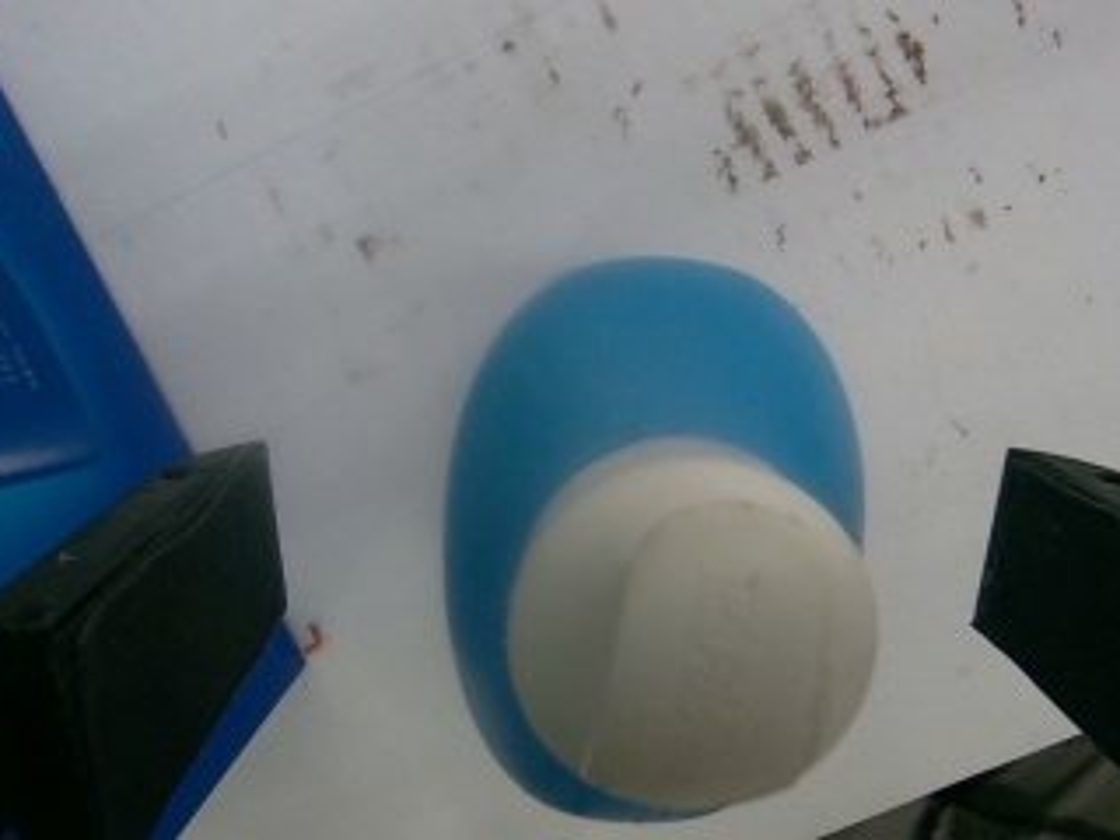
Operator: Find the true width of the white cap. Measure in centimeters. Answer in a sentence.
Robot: The white cap is roughly 3.1cm across.
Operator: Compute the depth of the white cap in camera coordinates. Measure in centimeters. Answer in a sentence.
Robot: From the viewpoint of this photo, the white cap is 5.8cm away.
